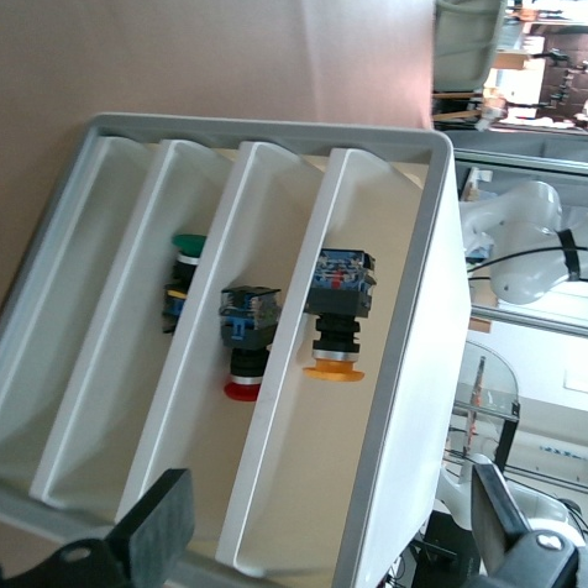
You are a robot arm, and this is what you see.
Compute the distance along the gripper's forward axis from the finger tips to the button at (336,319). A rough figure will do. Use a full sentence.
The forward offset of the button at (336,319) from the gripper's fingertips along the tool axis is 13 centimeters.
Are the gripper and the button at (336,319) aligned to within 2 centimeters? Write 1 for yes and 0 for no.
0
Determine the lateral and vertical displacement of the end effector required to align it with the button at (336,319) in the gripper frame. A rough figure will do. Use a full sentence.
To line the gripper up with the button at (336,319) in its own frame, it should move 1 centimeter left and 4 centimeters up.
